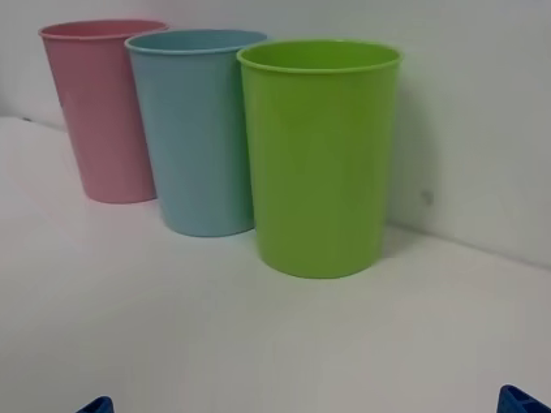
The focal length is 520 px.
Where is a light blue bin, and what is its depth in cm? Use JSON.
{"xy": [196, 128], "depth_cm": 56.7}
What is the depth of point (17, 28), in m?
0.928
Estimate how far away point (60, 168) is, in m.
0.838
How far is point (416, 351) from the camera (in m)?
0.468
